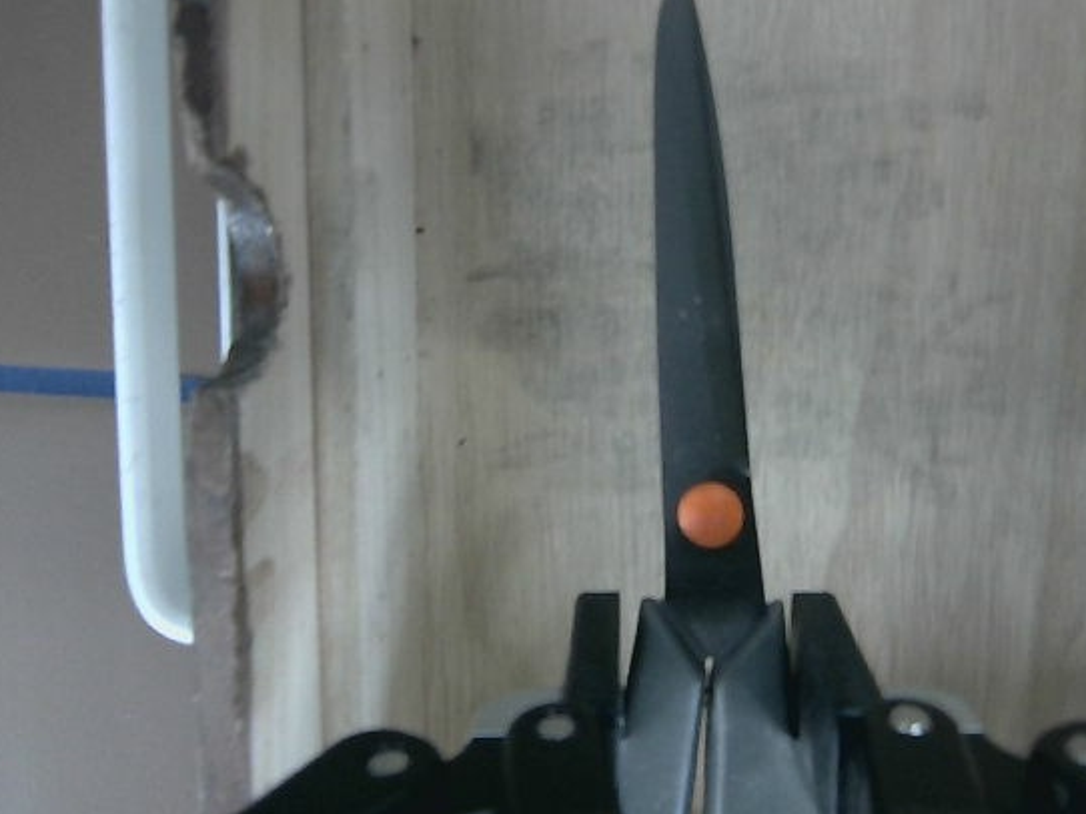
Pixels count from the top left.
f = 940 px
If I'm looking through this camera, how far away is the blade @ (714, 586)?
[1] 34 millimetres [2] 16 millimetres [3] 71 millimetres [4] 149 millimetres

4

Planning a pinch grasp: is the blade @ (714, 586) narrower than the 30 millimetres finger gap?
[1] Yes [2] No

1

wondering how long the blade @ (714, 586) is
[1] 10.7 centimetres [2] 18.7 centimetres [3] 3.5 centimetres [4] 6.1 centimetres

1

